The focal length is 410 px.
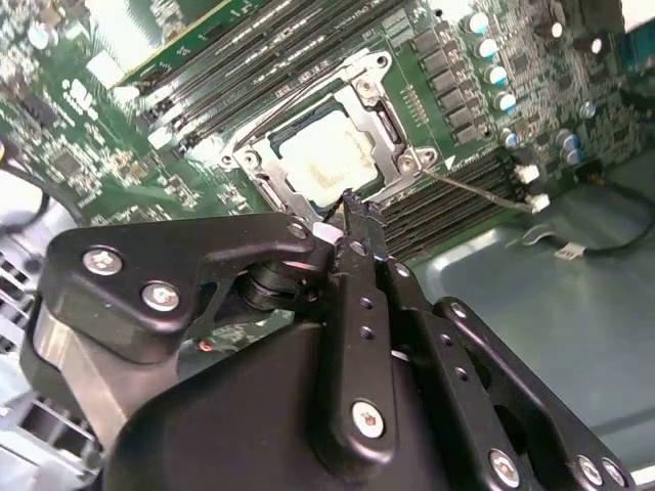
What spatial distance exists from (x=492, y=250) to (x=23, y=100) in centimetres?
26.4

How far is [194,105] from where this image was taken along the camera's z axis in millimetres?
200

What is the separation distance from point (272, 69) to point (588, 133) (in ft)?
0.560

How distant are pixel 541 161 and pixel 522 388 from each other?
16.9 cm

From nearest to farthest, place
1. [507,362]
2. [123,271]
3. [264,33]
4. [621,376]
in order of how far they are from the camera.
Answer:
[123,271] → [507,362] → [621,376] → [264,33]

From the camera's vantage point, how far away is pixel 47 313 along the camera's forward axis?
0.068m

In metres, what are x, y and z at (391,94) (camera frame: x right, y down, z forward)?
(0.033, -0.075, 0.203)

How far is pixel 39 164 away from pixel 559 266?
0.915 ft

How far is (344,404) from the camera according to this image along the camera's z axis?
0.205ft

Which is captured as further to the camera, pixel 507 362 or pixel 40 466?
pixel 40 466

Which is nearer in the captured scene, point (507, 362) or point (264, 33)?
point (507, 362)

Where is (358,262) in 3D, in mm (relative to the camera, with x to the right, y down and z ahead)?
(9, 5, 116)

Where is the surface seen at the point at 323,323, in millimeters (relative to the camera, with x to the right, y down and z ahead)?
(0, 17, 88)

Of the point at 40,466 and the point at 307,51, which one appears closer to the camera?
the point at 307,51

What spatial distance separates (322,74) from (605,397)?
181 millimetres

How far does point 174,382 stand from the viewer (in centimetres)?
6.8

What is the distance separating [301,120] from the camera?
205mm

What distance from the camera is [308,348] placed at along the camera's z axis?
0.081 m

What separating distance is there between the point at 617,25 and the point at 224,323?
0.643 ft

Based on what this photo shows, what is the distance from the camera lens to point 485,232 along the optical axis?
248mm

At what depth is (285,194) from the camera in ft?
0.733

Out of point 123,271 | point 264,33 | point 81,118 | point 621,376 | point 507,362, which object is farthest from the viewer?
point 81,118

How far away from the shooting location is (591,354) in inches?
6.50
